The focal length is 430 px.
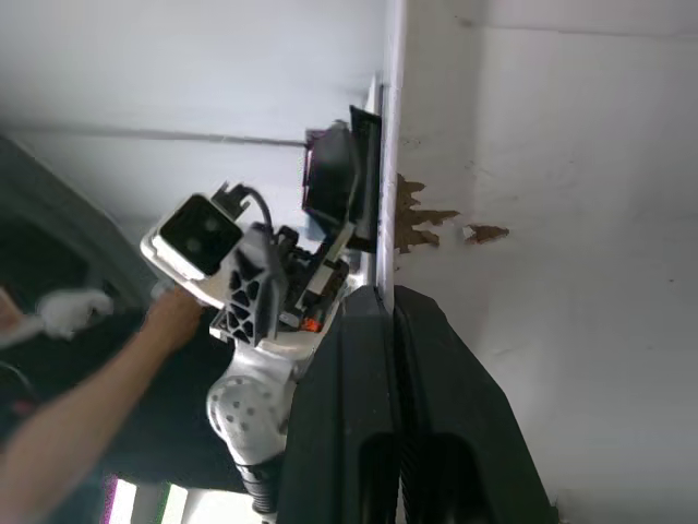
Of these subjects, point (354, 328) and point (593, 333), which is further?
point (593, 333)

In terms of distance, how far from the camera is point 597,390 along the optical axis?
11.2 cm

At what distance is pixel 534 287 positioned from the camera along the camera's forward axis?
114 mm

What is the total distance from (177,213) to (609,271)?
21.8 cm

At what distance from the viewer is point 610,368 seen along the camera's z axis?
0.113 metres

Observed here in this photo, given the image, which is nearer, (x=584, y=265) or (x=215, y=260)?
(x=584, y=265)

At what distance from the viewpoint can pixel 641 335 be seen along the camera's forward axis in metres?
0.113

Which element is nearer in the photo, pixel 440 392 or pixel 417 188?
pixel 440 392

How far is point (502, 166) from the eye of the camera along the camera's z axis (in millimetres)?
115

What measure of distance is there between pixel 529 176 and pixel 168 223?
19.8cm

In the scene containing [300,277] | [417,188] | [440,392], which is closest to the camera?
[440,392]

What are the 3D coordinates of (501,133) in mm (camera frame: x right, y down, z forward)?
(42, -34, 115)

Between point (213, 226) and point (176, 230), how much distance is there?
0.073ft

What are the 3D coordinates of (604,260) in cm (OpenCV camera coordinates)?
(7.0, 0.0, 11.5)

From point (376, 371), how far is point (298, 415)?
0.014 m

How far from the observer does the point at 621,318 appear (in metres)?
0.114

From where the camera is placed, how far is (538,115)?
0.117 meters

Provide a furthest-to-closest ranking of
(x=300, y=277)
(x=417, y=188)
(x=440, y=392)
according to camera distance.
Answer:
(x=300, y=277)
(x=417, y=188)
(x=440, y=392)

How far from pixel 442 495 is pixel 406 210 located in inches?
2.72

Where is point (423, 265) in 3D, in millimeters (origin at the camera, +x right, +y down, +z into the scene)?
(21, 1, 114)

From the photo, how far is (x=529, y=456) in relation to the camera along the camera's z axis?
59 mm

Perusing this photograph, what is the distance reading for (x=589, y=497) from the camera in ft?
0.360

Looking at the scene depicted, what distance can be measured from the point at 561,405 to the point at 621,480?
24 millimetres
